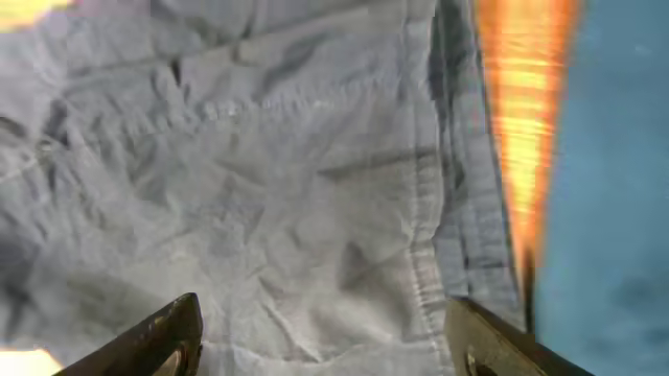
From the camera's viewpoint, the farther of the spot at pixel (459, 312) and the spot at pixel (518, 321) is the spot at pixel (518, 321).
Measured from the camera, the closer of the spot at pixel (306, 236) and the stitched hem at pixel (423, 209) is the stitched hem at pixel (423, 209).
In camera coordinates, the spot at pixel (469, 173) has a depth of 16.5 cm.
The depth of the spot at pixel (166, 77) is 22.0 cm.
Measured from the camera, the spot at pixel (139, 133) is 23.6 cm away.
